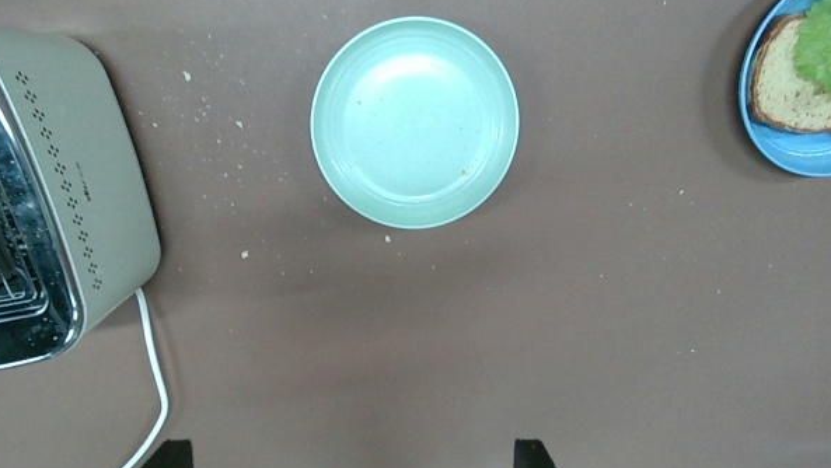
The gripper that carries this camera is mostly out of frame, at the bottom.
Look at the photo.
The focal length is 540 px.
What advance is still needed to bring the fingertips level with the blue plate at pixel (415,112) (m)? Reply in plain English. In the pointing direction, the distance still to close between the jaws and the blue plate at pixel (415,112) is 0.382 m.
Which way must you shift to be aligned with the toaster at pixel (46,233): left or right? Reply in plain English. Measured against the claw, the toaster at pixel (46,233) lies left.
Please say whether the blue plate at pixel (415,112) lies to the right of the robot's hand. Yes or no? yes
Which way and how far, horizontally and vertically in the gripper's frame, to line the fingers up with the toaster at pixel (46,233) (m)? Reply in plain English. To center the toaster at pixel (46,233) on the tool axis, the gripper moves 0.232 m left and 0.051 m up.
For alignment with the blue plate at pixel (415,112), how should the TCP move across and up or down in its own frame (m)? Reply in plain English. The alignment correction needed for the blue plate at pixel (415,112) in gripper coordinates is 0.034 m right and 0.159 m up.
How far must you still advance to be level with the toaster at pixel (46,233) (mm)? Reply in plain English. Counting only the direction the gripper points, the toaster at pixel (46,233) is ahead of the jaw tips by 221 mm.
